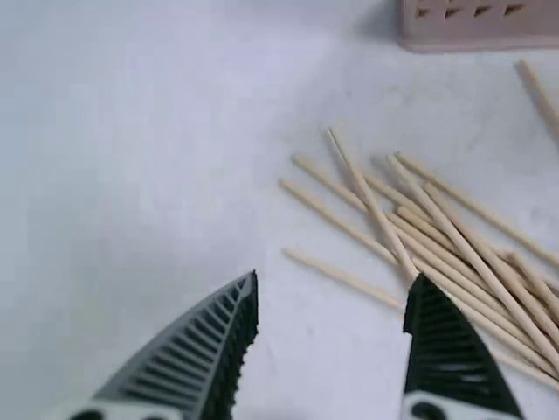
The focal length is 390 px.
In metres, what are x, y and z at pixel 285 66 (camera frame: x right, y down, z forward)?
(0.003, -0.098, 0.267)

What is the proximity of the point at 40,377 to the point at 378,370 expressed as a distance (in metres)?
0.219

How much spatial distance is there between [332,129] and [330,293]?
0.102 m

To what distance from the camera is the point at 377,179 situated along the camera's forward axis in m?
0.239

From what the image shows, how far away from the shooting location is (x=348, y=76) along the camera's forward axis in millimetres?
256

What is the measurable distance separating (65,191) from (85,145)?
3.5 cm

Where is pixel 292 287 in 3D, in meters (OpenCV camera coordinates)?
(0.007, 0.046, 0.239)

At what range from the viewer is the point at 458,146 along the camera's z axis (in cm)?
23.4

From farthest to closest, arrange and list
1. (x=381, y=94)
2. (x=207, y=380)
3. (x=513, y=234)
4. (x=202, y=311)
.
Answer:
(x=381, y=94) → (x=513, y=234) → (x=202, y=311) → (x=207, y=380)

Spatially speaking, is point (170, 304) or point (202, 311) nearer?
point (202, 311)

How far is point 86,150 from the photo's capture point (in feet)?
0.937

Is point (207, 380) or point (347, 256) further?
point (347, 256)

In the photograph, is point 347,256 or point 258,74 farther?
point 258,74

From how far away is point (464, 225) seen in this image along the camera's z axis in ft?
0.732

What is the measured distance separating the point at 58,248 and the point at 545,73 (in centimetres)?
33.0

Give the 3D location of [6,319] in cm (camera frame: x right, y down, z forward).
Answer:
(-19.0, 7.5, 27.4)

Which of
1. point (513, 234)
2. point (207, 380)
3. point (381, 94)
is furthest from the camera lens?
point (381, 94)

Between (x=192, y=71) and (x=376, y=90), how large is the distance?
129 mm

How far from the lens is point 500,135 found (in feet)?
0.755

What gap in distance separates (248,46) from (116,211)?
0.146 metres

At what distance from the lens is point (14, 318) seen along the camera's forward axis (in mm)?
272

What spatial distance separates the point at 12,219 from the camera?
28.7 centimetres

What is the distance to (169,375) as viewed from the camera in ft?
0.280
